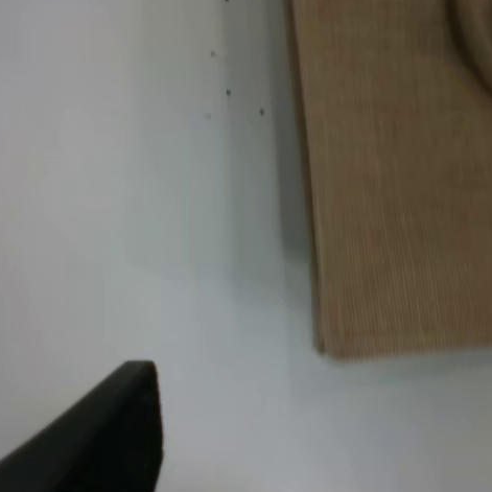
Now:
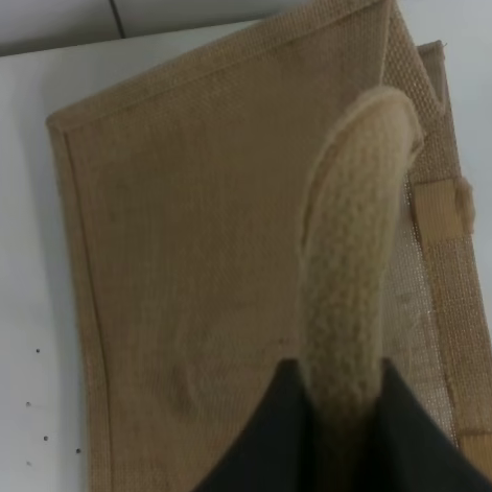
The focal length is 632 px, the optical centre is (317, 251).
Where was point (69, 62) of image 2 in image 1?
out of view
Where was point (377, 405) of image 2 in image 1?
on the gripper
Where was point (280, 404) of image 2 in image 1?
on the gripper
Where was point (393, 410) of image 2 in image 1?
on the gripper
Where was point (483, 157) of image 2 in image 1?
out of view
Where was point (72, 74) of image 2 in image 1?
out of view
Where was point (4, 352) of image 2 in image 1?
out of view
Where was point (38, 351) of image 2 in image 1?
out of view
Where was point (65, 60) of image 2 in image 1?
out of view
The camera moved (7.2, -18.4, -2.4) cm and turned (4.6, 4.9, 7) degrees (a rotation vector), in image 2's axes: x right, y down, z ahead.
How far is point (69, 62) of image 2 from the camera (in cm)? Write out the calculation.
In image 1: out of view, so can't triangulate
Depth by eye ≈ 38.3 cm
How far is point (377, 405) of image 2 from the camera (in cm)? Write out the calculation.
In image 1: it moves with the camera, so can't triangulate
Depth by eye ≈ 10.0 cm
